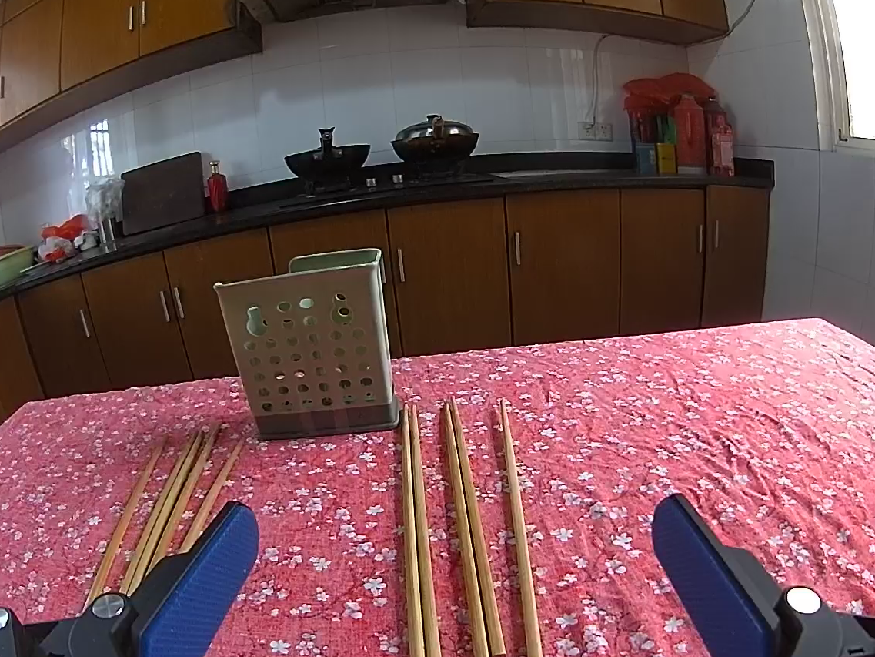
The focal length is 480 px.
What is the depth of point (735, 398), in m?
0.398
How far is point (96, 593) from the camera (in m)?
0.218
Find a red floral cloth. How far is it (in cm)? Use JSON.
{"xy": [784, 417], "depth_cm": 35.3}
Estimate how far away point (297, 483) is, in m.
0.333
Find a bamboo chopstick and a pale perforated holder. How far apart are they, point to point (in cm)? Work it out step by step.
Bamboo chopstick: pixel (510, 455), depth ≈ 34.3 cm
Pale perforated holder: pixel (309, 333), depth ≈ 35.9 cm
Gap across the image ≈ 17.8 cm
Depth gap = 35.9 − 34.3 = 1.6 cm
Total distance = √(gap across the image² + depth gap²) = √(17.8² + 1.6²) = 17.9 cm
